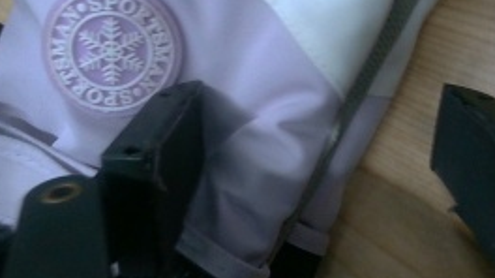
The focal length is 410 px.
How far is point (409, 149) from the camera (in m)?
0.112
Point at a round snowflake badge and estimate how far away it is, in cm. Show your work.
Position in the image: (111, 42)
Edge pixels: (47, 50), (179, 50)
Span in the image = 179 - 47 = 132 px
Real span ~ 2.9 cm
Depth = focal length * real span / span in the image = 410 * 2.9 / 132 = 9.0 cm
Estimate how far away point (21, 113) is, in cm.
10.2
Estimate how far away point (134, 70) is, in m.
0.095
